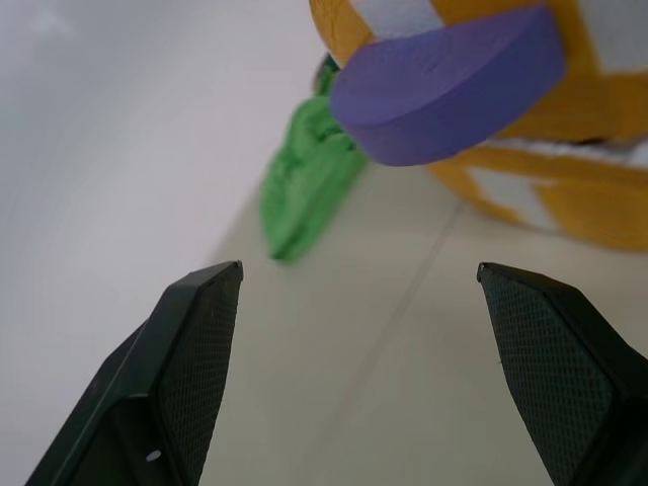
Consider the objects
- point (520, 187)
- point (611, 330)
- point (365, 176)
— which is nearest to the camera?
point (611, 330)

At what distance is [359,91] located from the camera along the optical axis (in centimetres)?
15.2

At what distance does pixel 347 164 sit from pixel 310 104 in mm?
130

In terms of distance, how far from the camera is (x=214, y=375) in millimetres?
77

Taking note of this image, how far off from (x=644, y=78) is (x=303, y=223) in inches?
14.81

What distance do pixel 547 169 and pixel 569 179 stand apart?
0.011 meters

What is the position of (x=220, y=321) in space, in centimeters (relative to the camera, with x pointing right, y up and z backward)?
(-2.1, -1.6, -8.3)

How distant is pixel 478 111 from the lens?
0.116 metres

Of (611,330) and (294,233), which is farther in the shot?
(294,233)

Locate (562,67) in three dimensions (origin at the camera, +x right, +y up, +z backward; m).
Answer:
(0.069, 0.051, -0.113)

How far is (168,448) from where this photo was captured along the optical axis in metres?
0.060

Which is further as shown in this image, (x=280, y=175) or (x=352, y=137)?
(x=280, y=175)

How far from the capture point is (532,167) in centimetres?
18.9

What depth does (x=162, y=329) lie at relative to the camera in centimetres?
6.5

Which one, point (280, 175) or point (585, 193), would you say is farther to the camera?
point (280, 175)

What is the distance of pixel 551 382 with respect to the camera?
71 mm

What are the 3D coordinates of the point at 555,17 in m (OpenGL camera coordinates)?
(0.064, 0.062, -0.107)

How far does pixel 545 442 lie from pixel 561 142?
132 mm

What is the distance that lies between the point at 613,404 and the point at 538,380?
0.019 metres

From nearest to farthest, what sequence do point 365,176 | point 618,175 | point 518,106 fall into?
point 518,106
point 618,175
point 365,176

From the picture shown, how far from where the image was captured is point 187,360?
0.065m

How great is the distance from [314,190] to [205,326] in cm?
40.8

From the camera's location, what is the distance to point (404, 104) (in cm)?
12.5
